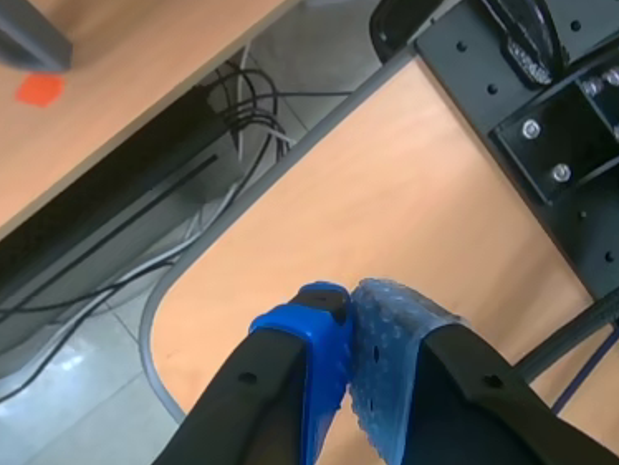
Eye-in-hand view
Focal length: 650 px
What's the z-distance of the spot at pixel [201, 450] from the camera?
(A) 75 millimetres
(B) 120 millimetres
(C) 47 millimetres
A
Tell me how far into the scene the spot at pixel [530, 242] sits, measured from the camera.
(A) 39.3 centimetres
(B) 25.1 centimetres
A
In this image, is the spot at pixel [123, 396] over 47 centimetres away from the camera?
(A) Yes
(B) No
A
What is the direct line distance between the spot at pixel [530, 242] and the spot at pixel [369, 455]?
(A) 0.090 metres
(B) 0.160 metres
B
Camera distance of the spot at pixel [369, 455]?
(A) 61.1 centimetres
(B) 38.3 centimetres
B
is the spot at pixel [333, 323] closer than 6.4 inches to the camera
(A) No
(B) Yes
B
